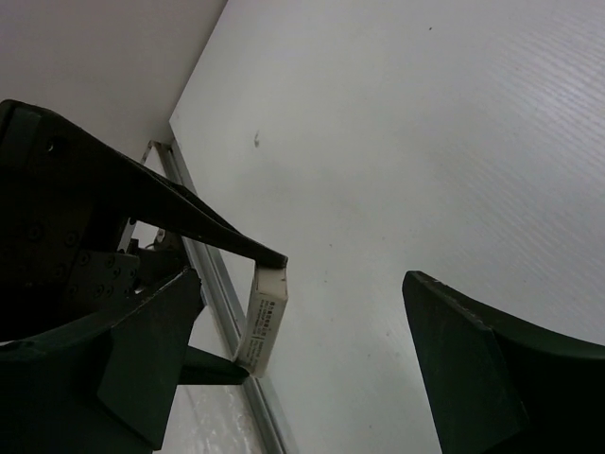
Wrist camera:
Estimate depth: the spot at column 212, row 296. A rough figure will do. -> The depth is 49 cm.
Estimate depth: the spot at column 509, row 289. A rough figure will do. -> The depth is 24 cm.
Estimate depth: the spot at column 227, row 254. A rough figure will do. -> The depth is 48 cm.
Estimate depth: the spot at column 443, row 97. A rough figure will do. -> The depth is 29 cm.
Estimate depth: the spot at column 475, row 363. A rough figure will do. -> The depth is 9 cm.
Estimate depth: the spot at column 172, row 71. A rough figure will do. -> The depth is 66 cm.
